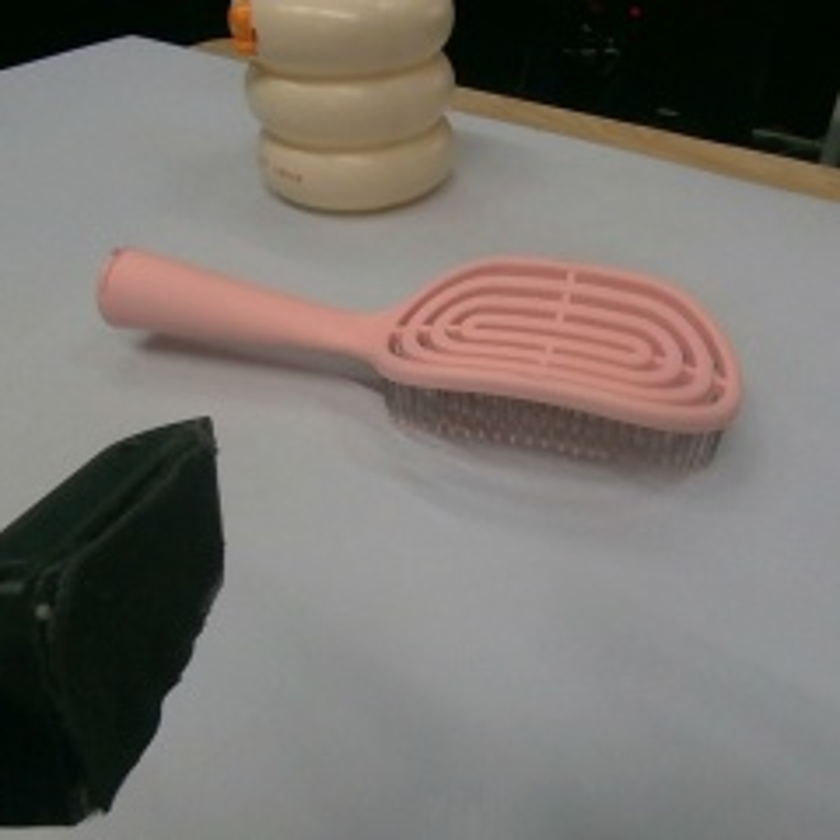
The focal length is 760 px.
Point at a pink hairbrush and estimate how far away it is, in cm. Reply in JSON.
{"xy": [544, 355], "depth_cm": 23.4}
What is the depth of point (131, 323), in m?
0.277
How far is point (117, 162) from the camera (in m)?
0.433
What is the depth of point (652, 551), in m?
0.217
